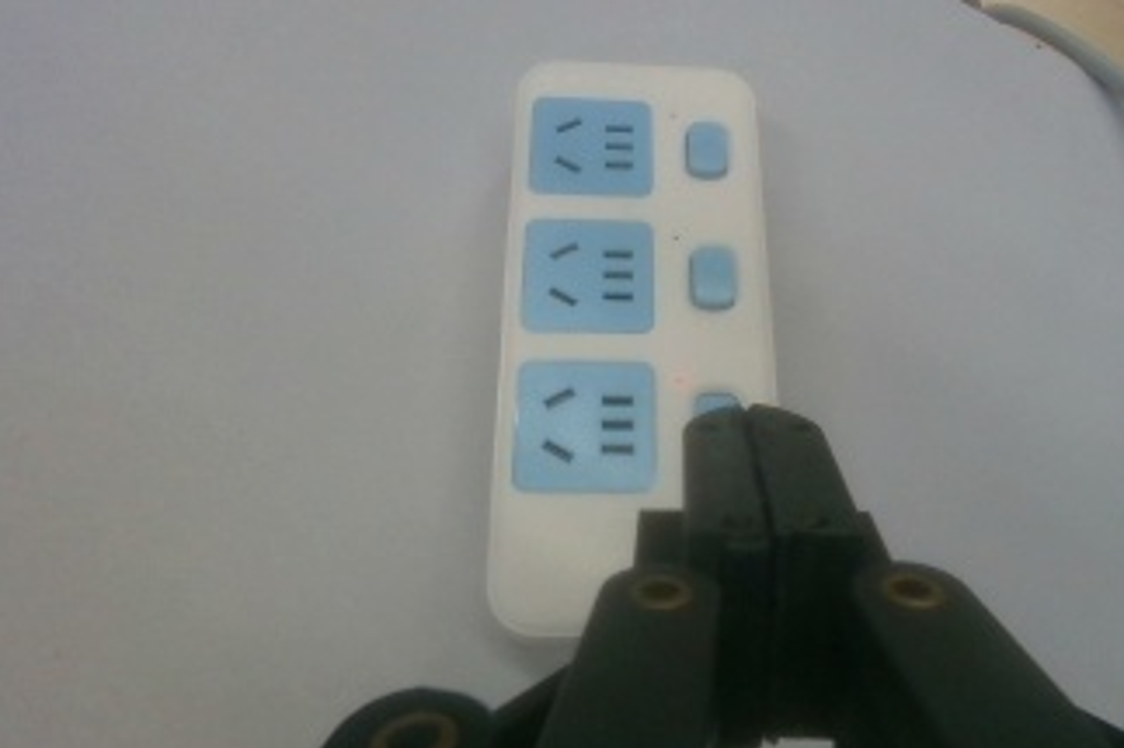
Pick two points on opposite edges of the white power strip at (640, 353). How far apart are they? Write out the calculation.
Actual size ≈ 6.9 cm
Endpoints: (504, 345), (775, 362)
Size in pixels = √((775 − 504)² + (362 − 345)²) = 272 px
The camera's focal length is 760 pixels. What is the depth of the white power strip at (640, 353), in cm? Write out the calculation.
Depth = focal length × actual size ÷ size in pixels = 760 × 6.9 ÷ 272 = 19.3 cm
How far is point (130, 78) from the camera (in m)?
0.241
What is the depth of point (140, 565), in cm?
19.1
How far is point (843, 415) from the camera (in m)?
0.225
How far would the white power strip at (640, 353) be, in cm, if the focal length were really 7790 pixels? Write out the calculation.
Depth = focal length × actual size ÷ size in pixels = 7790 × 6.9 ÷ 272 = 197.6 cm
